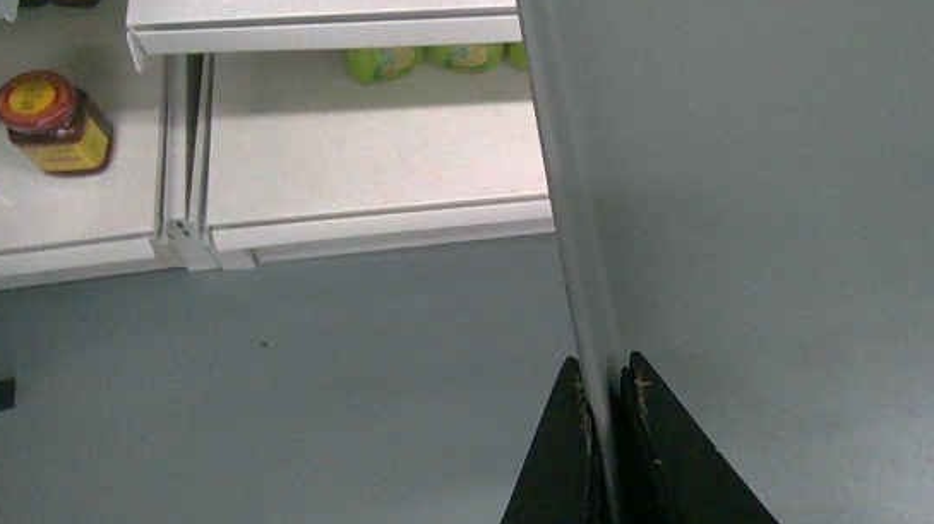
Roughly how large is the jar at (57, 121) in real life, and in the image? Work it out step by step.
Real span ~ 8.8 cm
Edges: (27, 155), (84, 91)
Apparent span = sqrt((84 - 27)**2 + (155 - 91)**2) = 86 px
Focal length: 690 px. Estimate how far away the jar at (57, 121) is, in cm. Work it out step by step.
Distance from the camera = focal length * real span / apparent span = 690 * 8.8 / 86 = 70.6 cm
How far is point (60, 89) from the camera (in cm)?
71.1
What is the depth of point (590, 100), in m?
0.12
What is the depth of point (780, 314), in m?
0.11
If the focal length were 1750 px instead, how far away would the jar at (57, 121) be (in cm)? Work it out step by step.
Distance from the camera = focal length * real span / apparent span = 1750 * 8.8 / 86 = 179.1 cm
